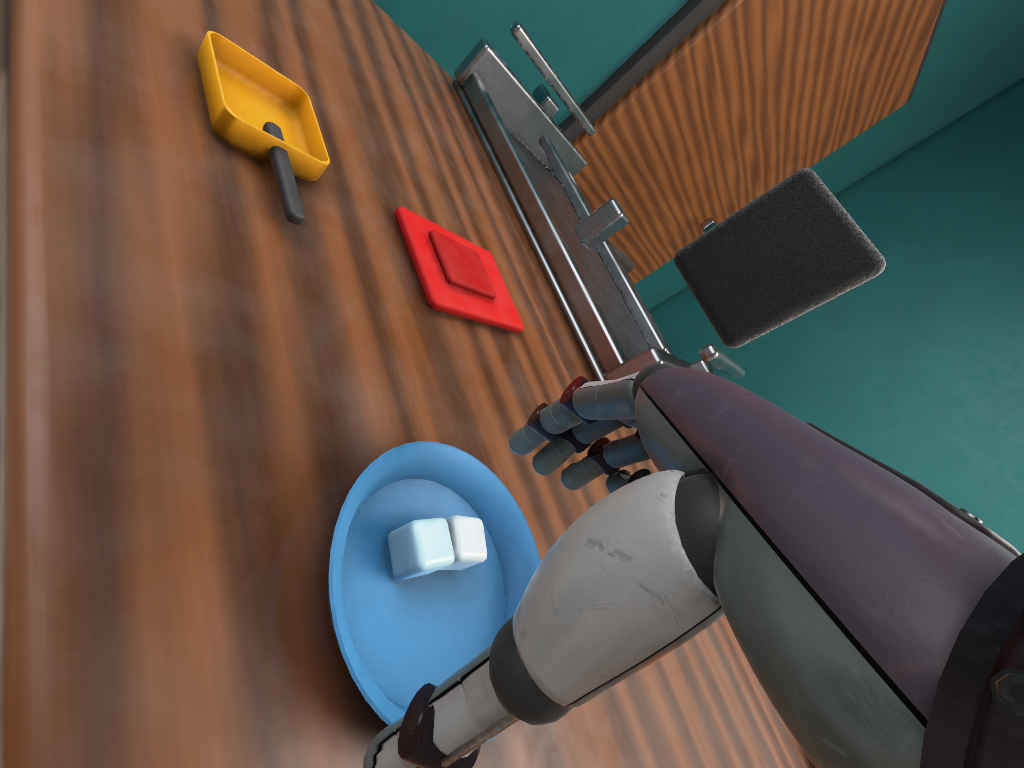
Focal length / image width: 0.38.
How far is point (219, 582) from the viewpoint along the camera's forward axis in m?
0.156

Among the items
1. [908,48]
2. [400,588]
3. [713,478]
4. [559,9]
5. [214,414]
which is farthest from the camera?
[908,48]

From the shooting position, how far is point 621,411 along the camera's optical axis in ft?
0.473

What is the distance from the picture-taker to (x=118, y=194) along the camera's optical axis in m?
0.198

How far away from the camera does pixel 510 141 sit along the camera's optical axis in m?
0.695

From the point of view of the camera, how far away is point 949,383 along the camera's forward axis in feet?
8.630

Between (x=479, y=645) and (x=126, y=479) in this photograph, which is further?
(x=479, y=645)

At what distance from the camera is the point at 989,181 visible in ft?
8.465

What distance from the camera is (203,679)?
140mm

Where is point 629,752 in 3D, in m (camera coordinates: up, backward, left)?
(-0.245, -0.278, -0.078)

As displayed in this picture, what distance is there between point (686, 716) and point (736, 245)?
1666mm

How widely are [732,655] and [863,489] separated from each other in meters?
0.560

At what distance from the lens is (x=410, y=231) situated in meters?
0.370

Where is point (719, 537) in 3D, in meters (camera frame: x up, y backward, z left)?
(-0.026, -0.070, -0.035)

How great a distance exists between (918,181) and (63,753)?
4.116 metres

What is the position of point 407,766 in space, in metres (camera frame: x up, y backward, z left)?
(-0.104, -0.114, 0.029)

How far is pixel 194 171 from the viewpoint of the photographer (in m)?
0.238

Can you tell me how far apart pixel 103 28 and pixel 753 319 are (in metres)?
1.751

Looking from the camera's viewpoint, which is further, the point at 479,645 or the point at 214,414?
the point at 479,645

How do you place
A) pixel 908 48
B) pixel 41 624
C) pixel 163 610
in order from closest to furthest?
pixel 41 624, pixel 163 610, pixel 908 48

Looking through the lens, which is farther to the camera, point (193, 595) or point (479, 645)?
point (479, 645)

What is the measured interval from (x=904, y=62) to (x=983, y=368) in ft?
6.152

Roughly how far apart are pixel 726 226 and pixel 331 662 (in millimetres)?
1876
